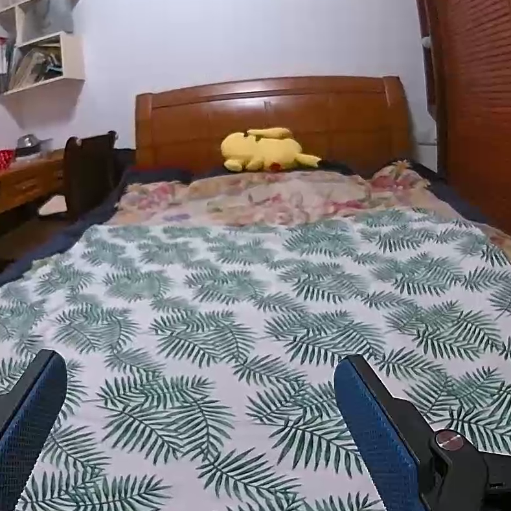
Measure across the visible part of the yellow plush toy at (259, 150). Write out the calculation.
True size ≈ 38.0 cm
Endpoints: (221, 152), (300, 148)
Apparent size = √((300 − 221)² + (152 − 148)²) = 79 px
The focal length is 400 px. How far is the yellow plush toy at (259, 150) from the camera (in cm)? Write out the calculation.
Depth = focal length × true size / apparent size = 400 × 38.0 / 79 = 192.4 cm
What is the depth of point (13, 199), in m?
1.800
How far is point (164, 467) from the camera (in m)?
0.387
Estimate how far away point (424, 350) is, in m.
0.519
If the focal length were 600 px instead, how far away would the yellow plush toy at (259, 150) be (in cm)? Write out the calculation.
Depth = focal length × true size / apparent size = 600 × 38.0 / 79 = 288.6 cm
